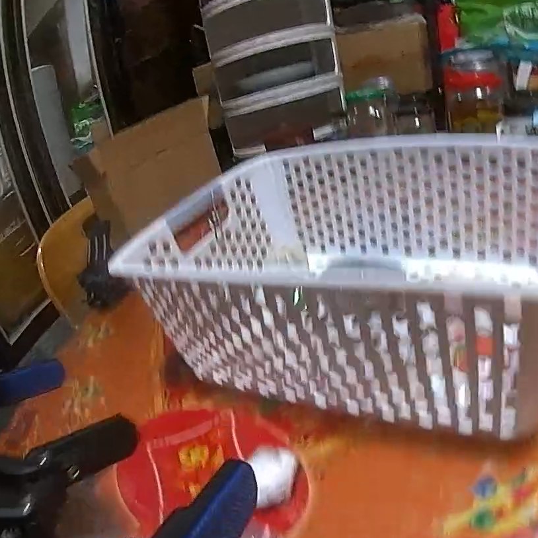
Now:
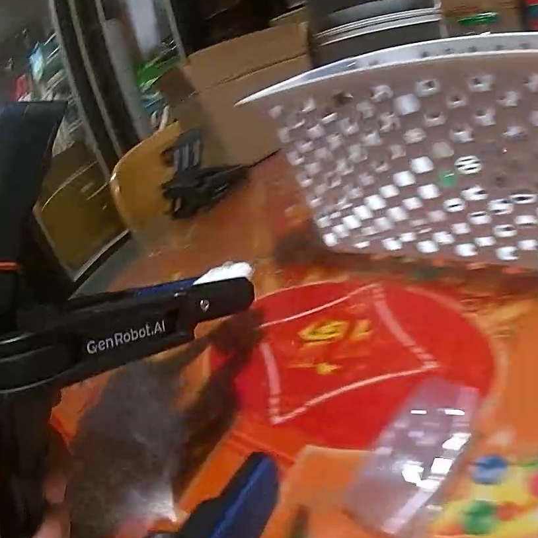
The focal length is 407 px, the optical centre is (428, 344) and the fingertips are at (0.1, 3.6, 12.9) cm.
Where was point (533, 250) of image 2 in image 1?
[342, 399]
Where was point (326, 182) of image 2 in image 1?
[186, 329]
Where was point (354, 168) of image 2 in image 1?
[205, 321]
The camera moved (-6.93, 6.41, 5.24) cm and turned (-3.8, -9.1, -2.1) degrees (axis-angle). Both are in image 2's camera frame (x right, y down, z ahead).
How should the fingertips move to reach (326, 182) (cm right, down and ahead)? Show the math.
Same point in image 1: (186, 329)
Lens distortion: too large to triangulate
Estimated depth ≈ 21.1 cm
Right of the camera ≈ -5.7 cm
Down from the camera ≈ -9.1 cm
From the fingertips = (right, down, depth) - fingertips = (-5.7, -9.1, 21.1) - (0.1, 3.6, 12.9) = (-5.8, -12.7, 8.2) cm
Between the fingers? no
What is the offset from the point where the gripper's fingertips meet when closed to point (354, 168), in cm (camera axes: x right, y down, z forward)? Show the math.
Same point in image 1: (205, 321)
Lens distortion: too large to triangulate
Estimated depth ≈ 19.5 cm
Right of the camera ≈ -3.8 cm
Down from the camera ≈ -9.1 cm
From the fingertips = (right, down, depth) - fingertips = (-3.8, -9.1, 19.5) - (0.1, 3.6, 12.9) = (-3.9, -12.7, 6.6) cm
Between the fingers? no
